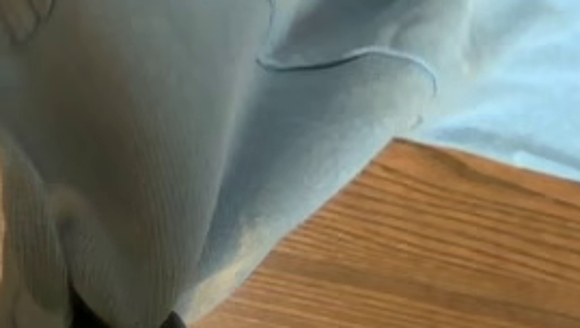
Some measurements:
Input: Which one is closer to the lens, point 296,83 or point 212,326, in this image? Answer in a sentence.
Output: Weighing point 296,83 against point 212,326 for camera distance, the nearer is point 296,83.
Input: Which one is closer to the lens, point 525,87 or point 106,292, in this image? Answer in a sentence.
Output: Weighing point 525,87 against point 106,292 for camera distance, the nearer is point 106,292.
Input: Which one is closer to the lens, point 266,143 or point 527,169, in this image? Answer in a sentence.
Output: Weighing point 266,143 against point 527,169 for camera distance, the nearer is point 266,143.
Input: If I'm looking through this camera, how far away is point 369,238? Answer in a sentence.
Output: The distance from the camera to point 369,238 is 346 millimeters.
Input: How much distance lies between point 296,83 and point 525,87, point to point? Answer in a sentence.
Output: A string stretched from point 296,83 to point 525,87 would measure 102 millimeters.
